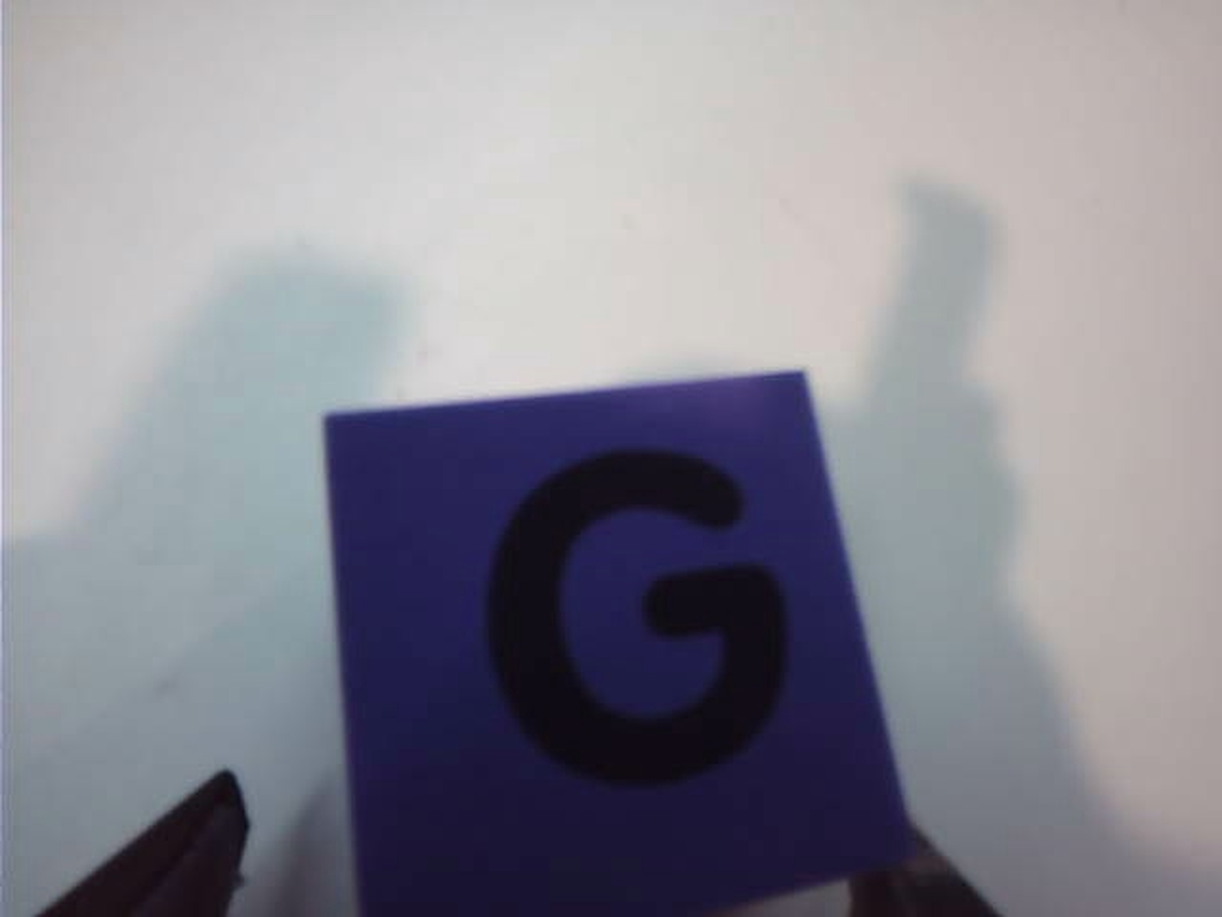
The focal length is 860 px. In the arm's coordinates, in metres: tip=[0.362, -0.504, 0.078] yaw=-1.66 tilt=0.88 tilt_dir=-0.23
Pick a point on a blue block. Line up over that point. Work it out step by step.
Blue block: pixel (613, 696)
Going straight down, the gripper lands at: (542, 808)
Error right in the image ≈ 0.005 m
Error up in the image ≈ 0.010 m
Image right, in the arm's axes = (cos(yaw), sin(yaw)) = (cos(-1.66), sin(-1.66)) = (-0.089, -0.996)
Image up, in the arm's axes = (-sin(yaw), cos(yaw)) = (0.996, -0.089)
Move = error right × image right + error up × image up = 0.005 × (-0.089, -0.996) + 0.010 × (0.996, -0.089) = (0.010, -0.006) m
Goal = tip + move = (0.362, -0.504) + (0.010, -0.006) = (0.372, -0.510) m
Length of the move = √(0.010² + (-0.006)²) = 0.012 m
Already lined up (within 0.02 m)? 0.012 < 0.02, so yes
